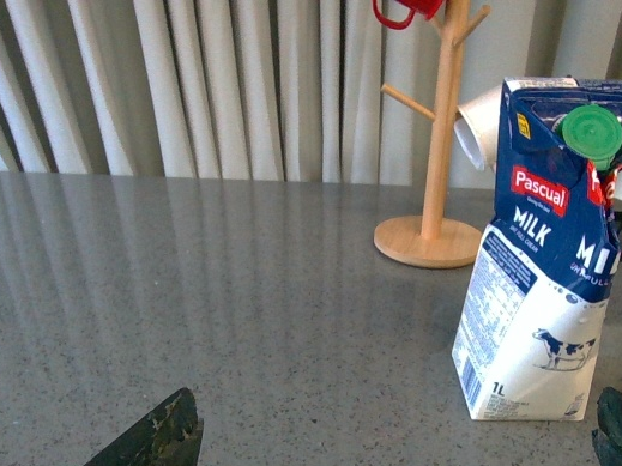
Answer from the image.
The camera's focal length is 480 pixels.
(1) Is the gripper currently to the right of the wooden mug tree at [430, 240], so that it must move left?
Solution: No
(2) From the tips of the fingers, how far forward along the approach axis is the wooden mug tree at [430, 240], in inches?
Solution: 15.8 in
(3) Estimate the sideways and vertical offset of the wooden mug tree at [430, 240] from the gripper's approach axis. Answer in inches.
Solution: 3.3 in to the right, then 5.5 in down
